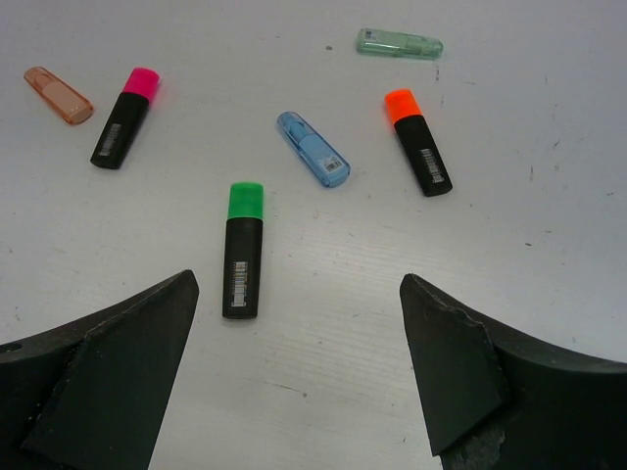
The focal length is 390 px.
So how far away from us is pixel <46, 286> in this picture?
A: 278 mm
B: 135 mm
=> A: 278 mm
How far into the scene is the green highlighter at <243, 250>, counting from the camera?
A: 168 mm
B: 449 mm
C: 103 mm
D: 275 mm
=> D: 275 mm
Pixel <434, 446> is it farther from camera than pixel <497, 149>?
A: No
B: Yes
=> A: No
Less than 100 mm from the camera: is that where pixel <362, 422> is?
A: No
B: Yes
=> A: No
Ranking pixel <72, 254> and pixel <171, 130> by distance from the camera, which comes out farther?
A: pixel <72, 254>
B: pixel <171, 130>
=> B: pixel <171, 130>
